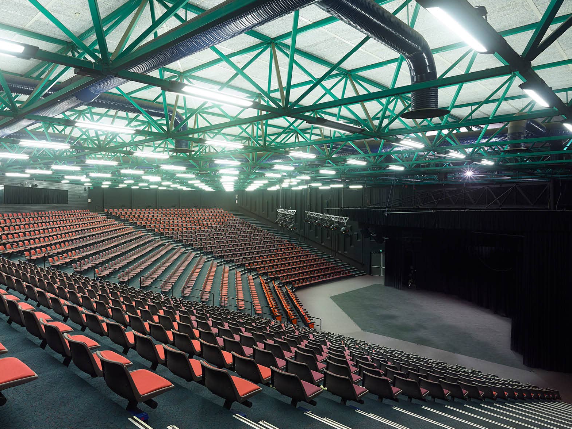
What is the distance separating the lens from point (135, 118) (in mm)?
9911

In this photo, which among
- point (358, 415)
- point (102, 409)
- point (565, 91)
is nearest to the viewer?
point (102, 409)

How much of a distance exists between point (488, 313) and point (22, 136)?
76.6 feet

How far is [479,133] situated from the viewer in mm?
10226

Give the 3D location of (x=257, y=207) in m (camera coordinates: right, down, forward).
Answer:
(-3.29, -0.80, 39.03)

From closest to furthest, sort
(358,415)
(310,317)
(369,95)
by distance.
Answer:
1. (358,415)
2. (369,95)
3. (310,317)

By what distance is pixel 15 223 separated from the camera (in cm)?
1947

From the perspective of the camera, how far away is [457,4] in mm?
2697

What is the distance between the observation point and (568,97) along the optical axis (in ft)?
26.4

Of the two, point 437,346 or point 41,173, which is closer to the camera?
point 437,346

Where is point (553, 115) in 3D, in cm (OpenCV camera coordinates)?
(465, -173, 590)

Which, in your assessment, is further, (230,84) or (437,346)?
(437,346)

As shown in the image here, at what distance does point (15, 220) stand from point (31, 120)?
17.6 meters

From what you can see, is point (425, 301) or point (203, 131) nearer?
point (203, 131)

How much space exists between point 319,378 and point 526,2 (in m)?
5.95

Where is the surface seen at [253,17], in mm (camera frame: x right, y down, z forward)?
(-308, -1844, 3169)

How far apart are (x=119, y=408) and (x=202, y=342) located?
1.77 metres

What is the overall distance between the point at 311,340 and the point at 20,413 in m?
7.65

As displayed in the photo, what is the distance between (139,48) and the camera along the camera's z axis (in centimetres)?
404

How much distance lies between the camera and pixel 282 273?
24586 millimetres

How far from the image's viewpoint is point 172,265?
1920cm

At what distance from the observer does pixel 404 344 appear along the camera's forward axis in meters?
14.2

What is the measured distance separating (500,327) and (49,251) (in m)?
21.9
